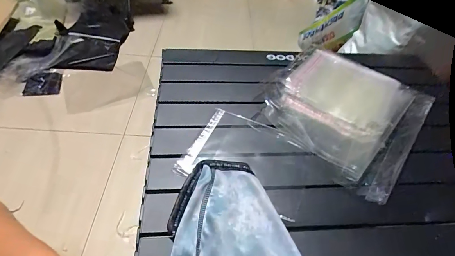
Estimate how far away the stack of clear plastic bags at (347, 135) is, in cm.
49.6
